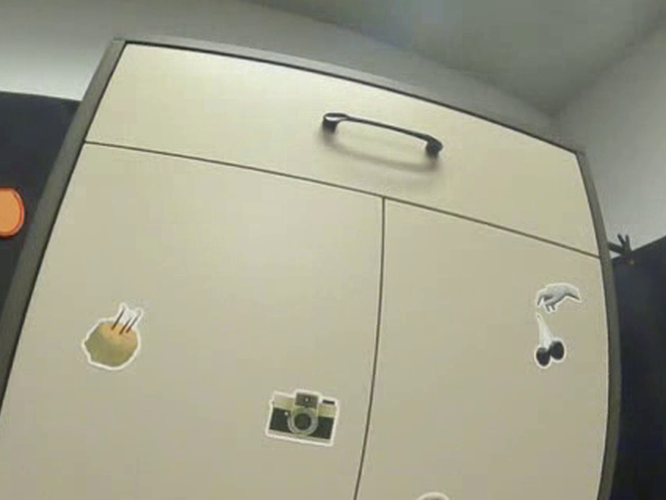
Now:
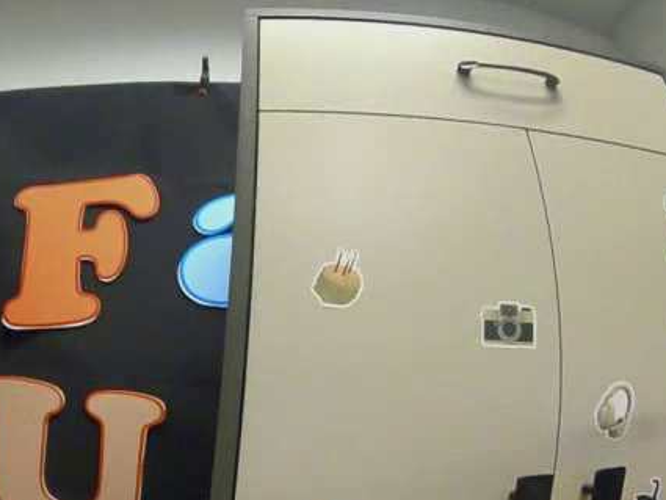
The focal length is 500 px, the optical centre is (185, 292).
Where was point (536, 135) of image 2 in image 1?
[393, 205]
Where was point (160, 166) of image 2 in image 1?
[33, 185]
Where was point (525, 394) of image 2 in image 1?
[308, 494]
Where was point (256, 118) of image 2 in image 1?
[79, 148]
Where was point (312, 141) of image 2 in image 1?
[130, 182]
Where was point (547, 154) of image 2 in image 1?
[401, 228]
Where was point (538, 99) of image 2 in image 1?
[410, 165]
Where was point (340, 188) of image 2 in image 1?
[144, 239]
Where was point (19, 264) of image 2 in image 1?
out of view
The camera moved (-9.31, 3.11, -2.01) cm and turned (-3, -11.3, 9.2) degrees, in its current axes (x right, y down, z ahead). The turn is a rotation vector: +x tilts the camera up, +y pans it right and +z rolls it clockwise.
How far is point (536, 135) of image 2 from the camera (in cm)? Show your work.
In image 1: (393, 205)
Lens distortion: too large to triangulate
Depth by eye ≈ 36.3 cm
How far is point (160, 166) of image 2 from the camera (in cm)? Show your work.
In image 1: (33, 185)
Lens distortion: too large to triangulate
Depth by eye ≈ 91.2 cm
